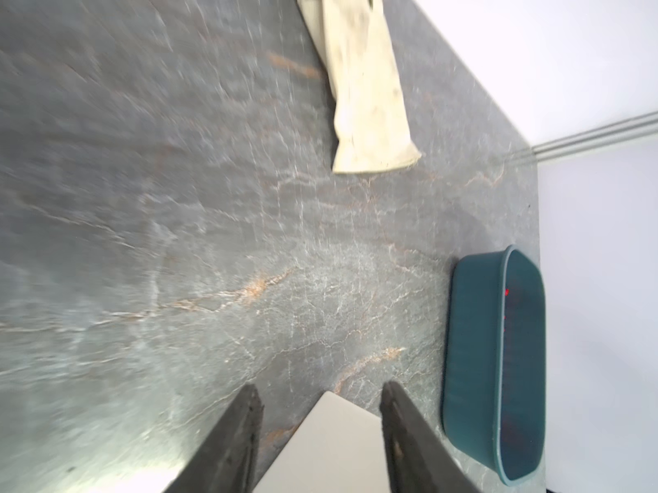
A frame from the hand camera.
Work out how far the gripper fingertips are from the dark teal tray seen at (473, 341). Tell me briefly.
Answer:
My estimate: 11.3in.
